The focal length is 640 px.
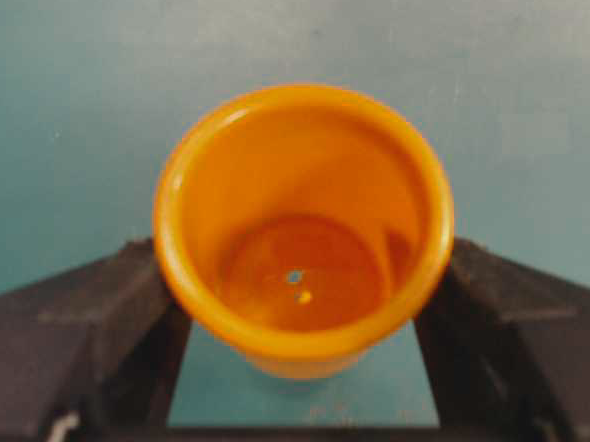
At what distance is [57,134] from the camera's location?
0.859ft

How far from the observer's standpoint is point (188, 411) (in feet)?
0.78

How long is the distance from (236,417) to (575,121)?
0.18 metres

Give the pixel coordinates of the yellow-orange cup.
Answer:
[305,228]

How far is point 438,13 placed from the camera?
27.1 centimetres

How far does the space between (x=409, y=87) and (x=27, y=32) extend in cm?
16.5

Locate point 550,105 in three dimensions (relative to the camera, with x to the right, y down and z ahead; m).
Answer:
(0.105, -0.048, 0.263)

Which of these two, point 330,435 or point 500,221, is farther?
point 500,221

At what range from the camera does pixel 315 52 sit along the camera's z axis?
0.880ft

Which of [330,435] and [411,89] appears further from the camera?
[411,89]

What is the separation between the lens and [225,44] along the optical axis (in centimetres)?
26.9

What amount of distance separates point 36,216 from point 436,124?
167mm

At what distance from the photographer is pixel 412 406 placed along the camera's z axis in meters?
0.24

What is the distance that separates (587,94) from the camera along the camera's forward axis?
26.4cm

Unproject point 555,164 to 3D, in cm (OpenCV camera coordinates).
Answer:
(10.5, -2.3, 25.8)

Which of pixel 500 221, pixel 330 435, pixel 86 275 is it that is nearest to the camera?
pixel 330 435

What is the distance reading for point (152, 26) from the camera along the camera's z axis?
271 millimetres

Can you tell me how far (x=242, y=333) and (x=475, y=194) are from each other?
0.566 feet
